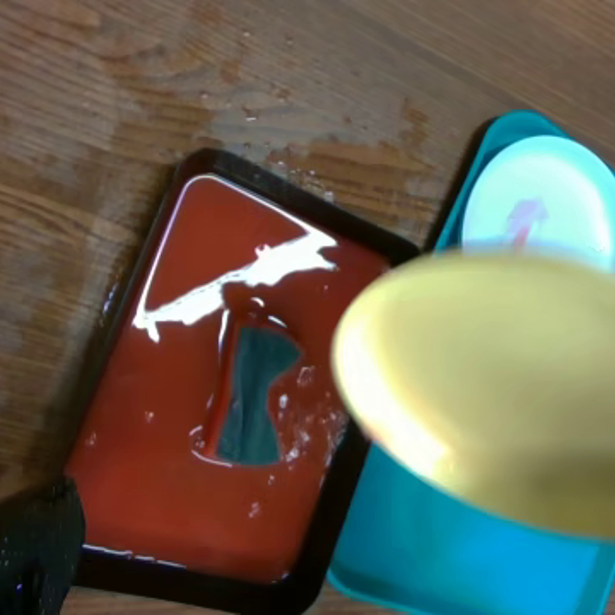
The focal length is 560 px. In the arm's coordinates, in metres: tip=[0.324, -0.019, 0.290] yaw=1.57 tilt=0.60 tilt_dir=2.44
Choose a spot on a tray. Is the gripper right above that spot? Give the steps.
Tray: at (431, 557)
Where the gripper would land: (168, 356)
Error right in the image ≈ 0.204 m
Error up in the image ≈ -0.169 m
Image right, in the arm's axes = (cos(yaw), sin(yaw)) = (cos(1.57), sin(1.57)) = (0.001, 1.000)
Image up, in the arm's axes = (-sin(yaw), cos(yaw)) = (-1.000, 0.001)
Move = error right * image right + error up * image up = 0.204 * (0.001, 1.000) + (-0.169) * (-1.000, 0.001) = (0.169, 0.204) m
Goal = tip + move = (0.324, -0.019) + (0.169, 0.204) = (0.493, 0.185) m
Distance to move = sqrt(0.169^2 + 0.204^2) = 0.265 m
Lined up (within 0.02 m)? 0.265 >= 0.02, so no
